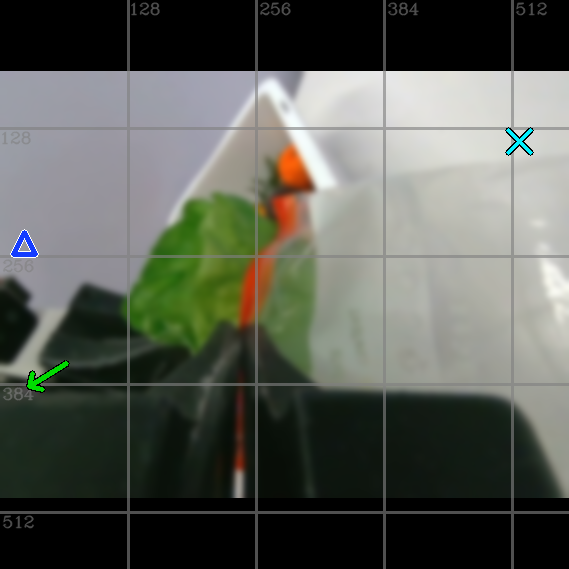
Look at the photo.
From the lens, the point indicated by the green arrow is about 253 millimetres away.
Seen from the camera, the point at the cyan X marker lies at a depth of 401 millimetres.
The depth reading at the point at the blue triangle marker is 551 millimetres.
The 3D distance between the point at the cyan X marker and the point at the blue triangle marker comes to 655 millimetres.
